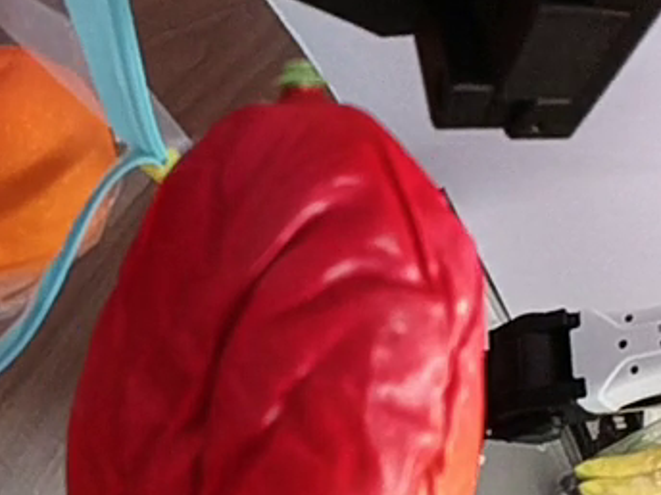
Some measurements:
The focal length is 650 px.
Q1. Find the distance between the surface at 114,98 and the camera. Answer in millimetres. Use a full sentence.
A1. The depth of the surface at 114,98 is 152 mm.

Q2. How far apart are the surface at 442,300 and the surface at 352,325 in real space, point to point in millimetres? Use a full sentence.
A2. The distance of the surface at 442,300 from the surface at 352,325 is about 10 mm.

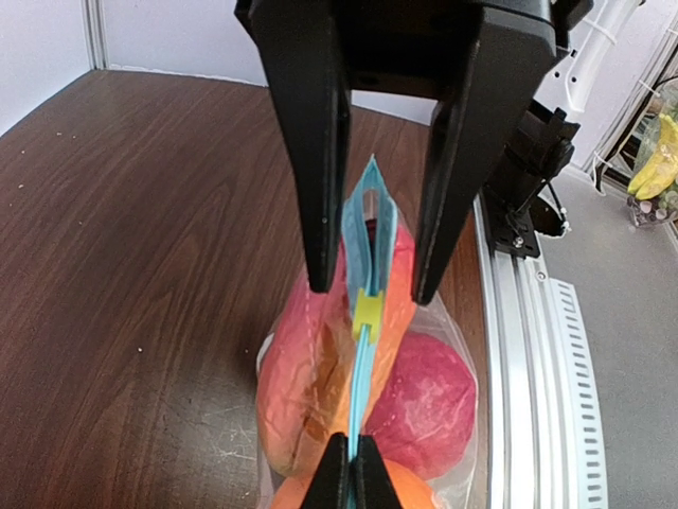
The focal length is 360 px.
Q3. Find the distance between the surface at 480,181 and the camera. Answer in millimetres. Use a full sentence.
A3. The depth of the surface at 480,181 is 82 mm.

Q4. How far apart are the surface at 171,443 and the surface at 415,391 in real space, point to point in millimetres? Use a full sentence.
A4. The distance of the surface at 171,443 from the surface at 415,391 is about 169 mm.

